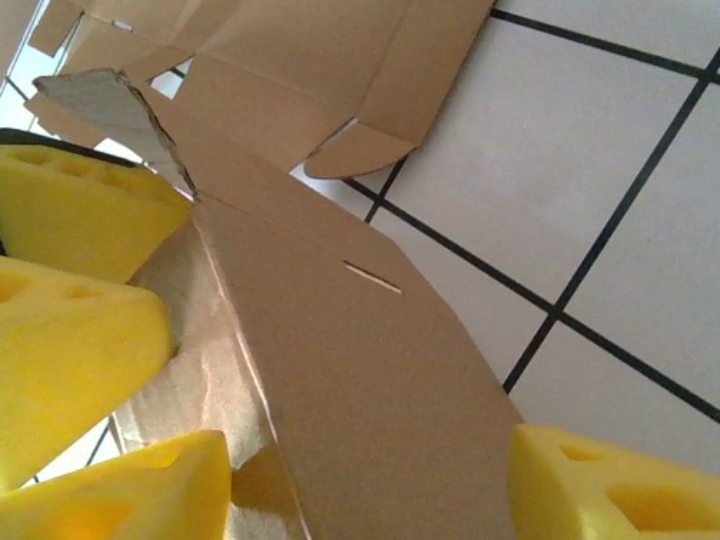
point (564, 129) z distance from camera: 22.5 centimeters
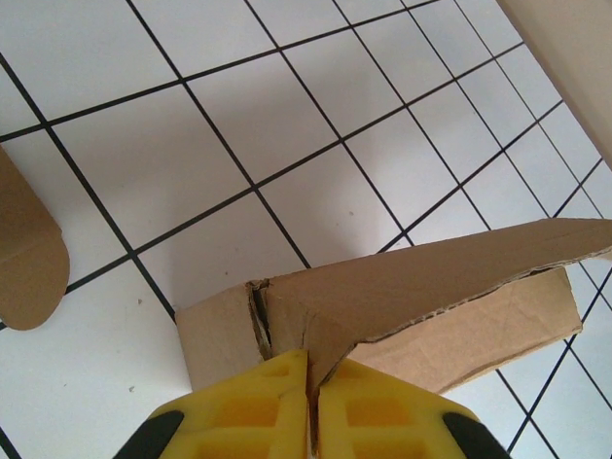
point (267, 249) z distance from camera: 28.4 centimeters
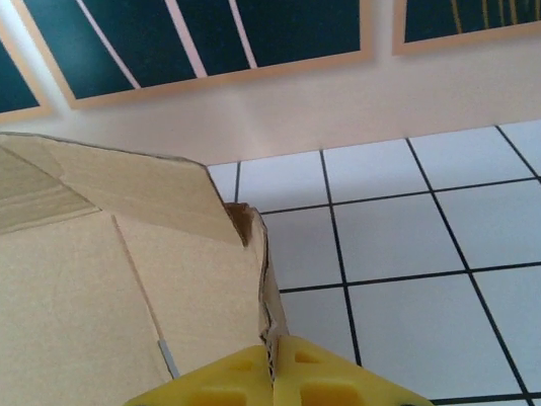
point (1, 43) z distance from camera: 39.5 centimeters
